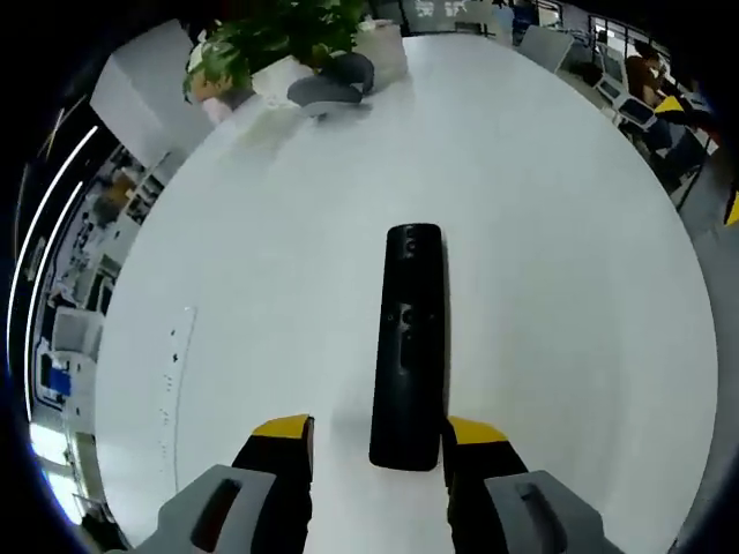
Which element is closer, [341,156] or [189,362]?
[189,362]

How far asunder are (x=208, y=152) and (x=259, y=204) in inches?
18.98

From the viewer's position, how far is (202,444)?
0.153 m

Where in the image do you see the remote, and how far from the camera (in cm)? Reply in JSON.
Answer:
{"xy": [408, 344], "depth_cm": 13.5}

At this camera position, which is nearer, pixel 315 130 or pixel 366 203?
pixel 366 203

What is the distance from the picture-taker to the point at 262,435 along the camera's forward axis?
0.079 meters

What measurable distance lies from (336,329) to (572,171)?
0.896 ft

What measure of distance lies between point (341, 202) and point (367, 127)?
0.142m

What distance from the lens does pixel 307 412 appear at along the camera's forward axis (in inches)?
5.83

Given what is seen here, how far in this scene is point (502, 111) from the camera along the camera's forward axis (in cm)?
22.7

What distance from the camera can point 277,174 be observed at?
0.268m

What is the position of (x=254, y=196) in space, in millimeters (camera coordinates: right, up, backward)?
(-163, 127, -262)

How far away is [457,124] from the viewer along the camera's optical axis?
228 mm

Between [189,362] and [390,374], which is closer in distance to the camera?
[390,374]

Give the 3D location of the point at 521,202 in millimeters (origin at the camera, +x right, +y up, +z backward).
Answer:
(116, 78, -169)

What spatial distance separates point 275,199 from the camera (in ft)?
0.805

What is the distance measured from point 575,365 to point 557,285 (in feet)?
0.186

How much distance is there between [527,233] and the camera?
0.158 meters
